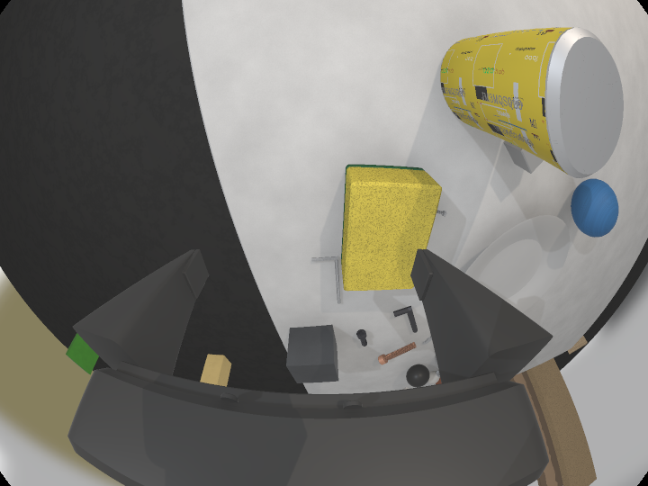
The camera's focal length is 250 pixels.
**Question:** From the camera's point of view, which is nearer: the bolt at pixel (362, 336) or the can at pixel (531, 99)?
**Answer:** can

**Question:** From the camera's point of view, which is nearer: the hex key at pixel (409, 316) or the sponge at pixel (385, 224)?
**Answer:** sponge

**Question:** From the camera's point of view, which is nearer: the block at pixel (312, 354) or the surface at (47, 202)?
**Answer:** block at pixel (312, 354)

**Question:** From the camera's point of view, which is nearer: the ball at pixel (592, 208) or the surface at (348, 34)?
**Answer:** surface at (348, 34)

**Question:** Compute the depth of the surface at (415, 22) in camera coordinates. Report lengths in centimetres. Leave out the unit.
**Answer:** 11.4

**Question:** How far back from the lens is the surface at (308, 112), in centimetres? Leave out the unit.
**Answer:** 15.7

